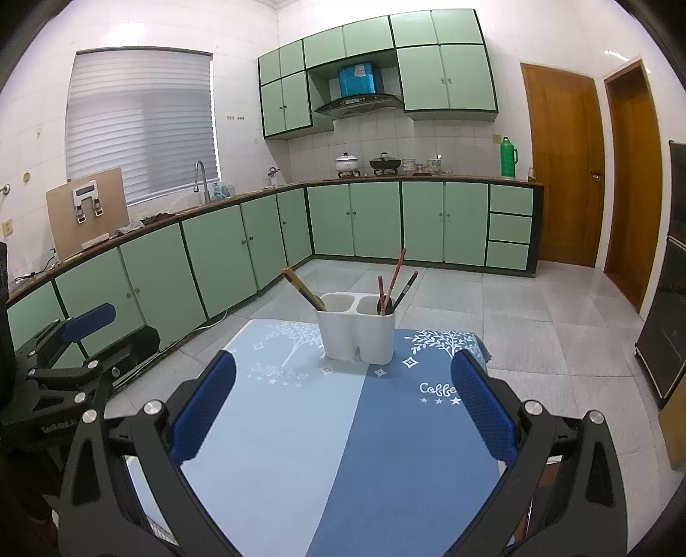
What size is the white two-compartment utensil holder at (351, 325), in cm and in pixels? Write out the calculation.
Actual size ≈ 14.1 cm
Edges: (319, 325), (393, 330)
Size in pixels = sqrt((393 - 319)^2 + (330 - 325)^2) = 74 px
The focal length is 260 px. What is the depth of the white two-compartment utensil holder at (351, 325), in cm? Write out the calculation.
Distance = focal length * actual size / size in pixels = 260 * 14.1 / 74 = 49.5 cm
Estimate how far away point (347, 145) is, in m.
2.596
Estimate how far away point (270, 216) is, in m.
2.048
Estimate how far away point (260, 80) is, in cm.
219.6
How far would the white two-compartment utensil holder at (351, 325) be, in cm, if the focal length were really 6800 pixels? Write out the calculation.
Distance = focal length * actual size / size in pixels = 6800 * 14.1 / 74 = 1295.7 cm
